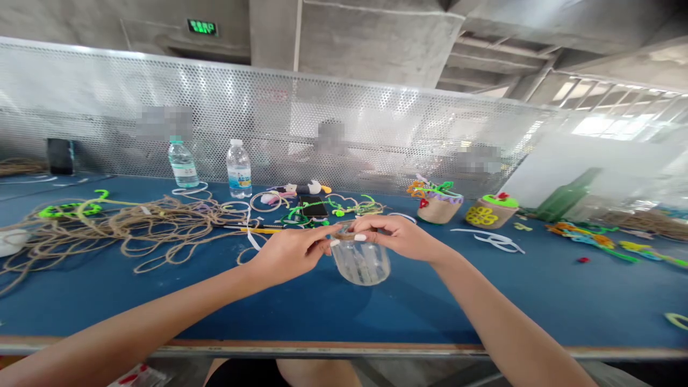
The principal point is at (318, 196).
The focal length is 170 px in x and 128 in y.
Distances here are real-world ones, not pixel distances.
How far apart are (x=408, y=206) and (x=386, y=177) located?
0.246 meters

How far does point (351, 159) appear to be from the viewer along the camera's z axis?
3.171 feet

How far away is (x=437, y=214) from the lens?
49.9 centimetres

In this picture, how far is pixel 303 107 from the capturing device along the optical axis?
9.659ft

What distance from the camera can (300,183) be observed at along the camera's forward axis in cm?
79.3

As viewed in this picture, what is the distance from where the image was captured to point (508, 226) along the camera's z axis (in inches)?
22.88

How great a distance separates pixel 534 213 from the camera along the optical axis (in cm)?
71.6

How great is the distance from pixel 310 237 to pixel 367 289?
0.552ft

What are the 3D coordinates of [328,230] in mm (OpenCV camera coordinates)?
(13, 61, 231)

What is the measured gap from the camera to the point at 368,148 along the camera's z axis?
98.7 centimetres

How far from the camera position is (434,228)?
0.505 metres

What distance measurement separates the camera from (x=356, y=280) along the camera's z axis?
0.820 ft

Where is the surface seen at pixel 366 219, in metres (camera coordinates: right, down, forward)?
(0.067, 0.044, 0.243)

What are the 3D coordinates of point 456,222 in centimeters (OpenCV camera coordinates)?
(45.3, 11.3, 56.3)
